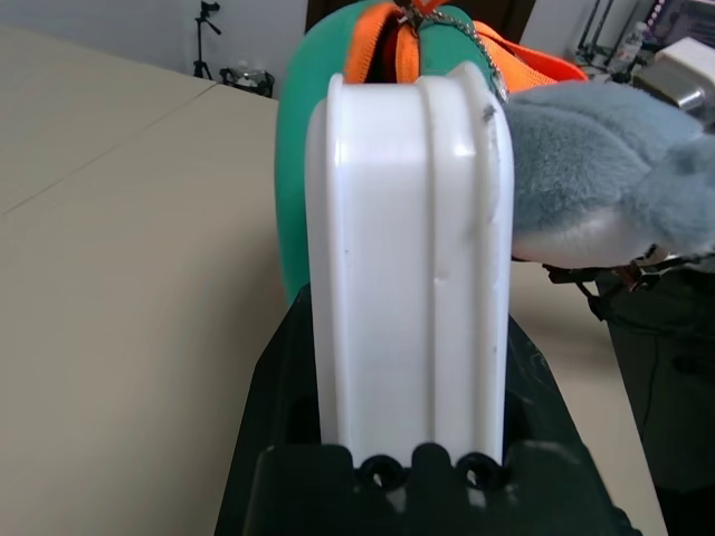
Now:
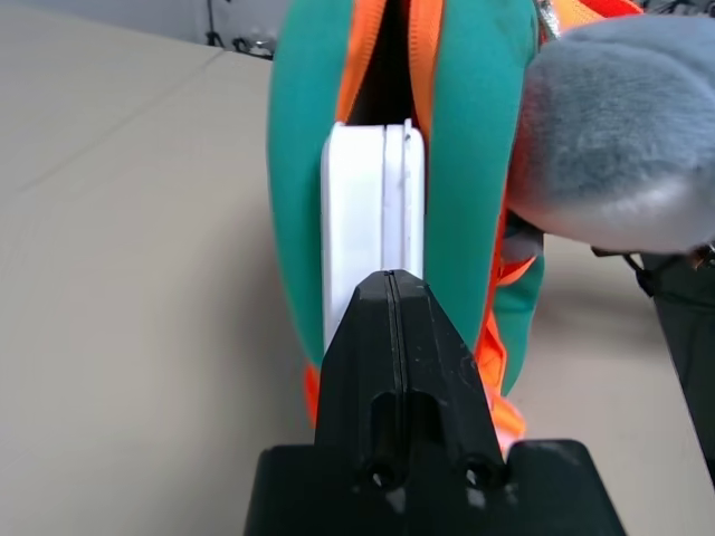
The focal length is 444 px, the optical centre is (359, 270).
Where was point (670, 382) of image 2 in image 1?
[619, 400]
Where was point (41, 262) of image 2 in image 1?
[39, 271]
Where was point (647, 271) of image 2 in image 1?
[597, 297]
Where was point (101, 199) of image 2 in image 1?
[97, 214]
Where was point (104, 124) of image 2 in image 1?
[101, 145]
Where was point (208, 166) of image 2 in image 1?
[200, 189]
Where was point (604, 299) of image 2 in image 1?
[563, 325]
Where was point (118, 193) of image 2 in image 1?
[114, 210]
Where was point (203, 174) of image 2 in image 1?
[196, 196]
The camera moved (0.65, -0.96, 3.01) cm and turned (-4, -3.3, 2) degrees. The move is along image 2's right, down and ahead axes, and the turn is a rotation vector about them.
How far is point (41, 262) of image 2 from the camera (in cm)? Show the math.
Match in image 1: (39, 271)
Lens distortion: small
Corrected for the turn = (39, 271) rotated by (4, 3.3, -2) degrees = (76, 251)
Parallax in x = 76 - 41 = 35 px
Pixels from centre = 76 - 359 = -283 px
Depth = (focal length · move right - pixels from centre · move ahead) / parallax = (444 · 0.65 - (-283) · 3.01) / 35 = (288.6 - (-851.83)) / 35 = 1140.43 / 35 = 32.6 cm
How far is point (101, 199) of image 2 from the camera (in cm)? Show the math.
Match in image 1: (97, 214)
Lens distortion: small
Corrected for the turn = (97, 214) rotated by (4, 3.3, -2) degrees = (126, 193)
Parallax in x = 126 - 101 = 25 px
Pixels from centre = 126 - 359 = -233 px
Depth = (focal length · move right - pixels from centre · move ahead) / parallax = (444 · 0.65 - (-233) · 3.01) / 25 = (288.6 - (-701.33)) / 25 = 989.93 / 25 = 39.6 cm
